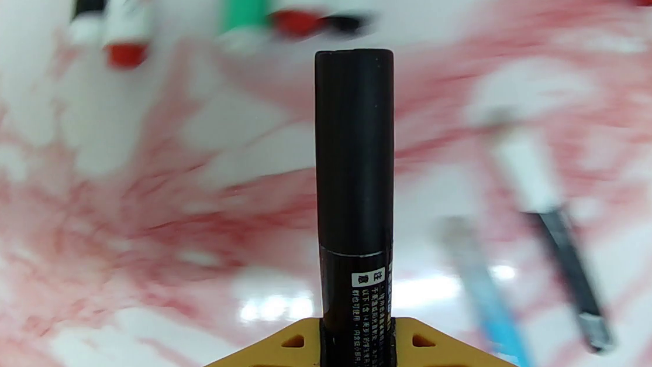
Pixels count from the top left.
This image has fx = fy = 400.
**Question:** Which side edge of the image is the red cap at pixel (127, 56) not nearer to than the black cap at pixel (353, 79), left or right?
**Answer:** right

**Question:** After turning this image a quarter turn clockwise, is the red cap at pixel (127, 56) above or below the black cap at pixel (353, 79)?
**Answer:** above

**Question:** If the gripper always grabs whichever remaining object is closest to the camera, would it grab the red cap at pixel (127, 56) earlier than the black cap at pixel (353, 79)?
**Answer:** no

